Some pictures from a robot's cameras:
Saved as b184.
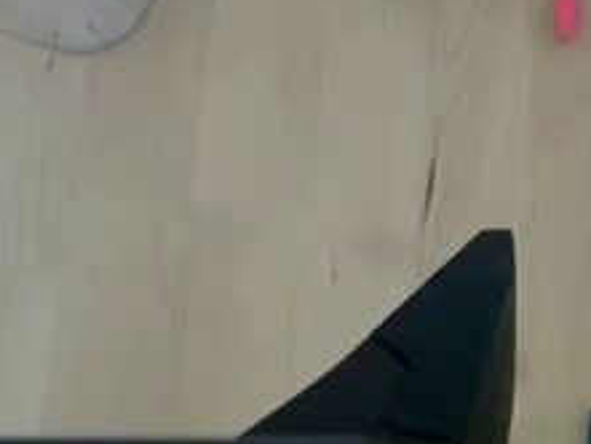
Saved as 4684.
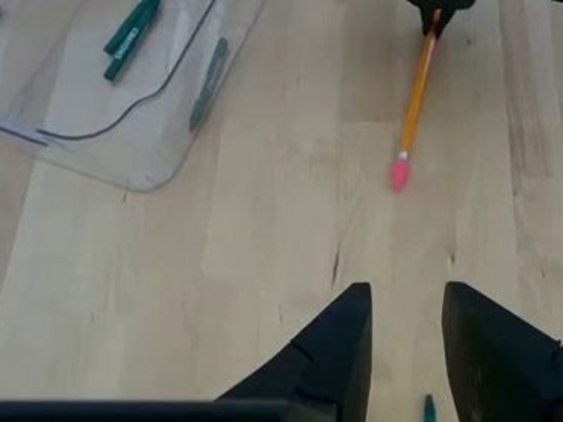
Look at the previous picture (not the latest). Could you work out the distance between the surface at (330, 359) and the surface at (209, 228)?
7 centimeters
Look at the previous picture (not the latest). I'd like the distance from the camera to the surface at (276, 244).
37 centimeters
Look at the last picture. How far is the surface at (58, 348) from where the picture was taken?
37 centimeters
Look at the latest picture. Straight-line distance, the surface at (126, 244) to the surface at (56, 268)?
5 centimeters
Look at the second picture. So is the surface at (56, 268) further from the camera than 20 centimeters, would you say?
yes
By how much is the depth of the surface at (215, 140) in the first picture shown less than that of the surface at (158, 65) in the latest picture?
6 centimeters
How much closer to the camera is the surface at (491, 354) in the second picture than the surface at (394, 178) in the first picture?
29 centimeters
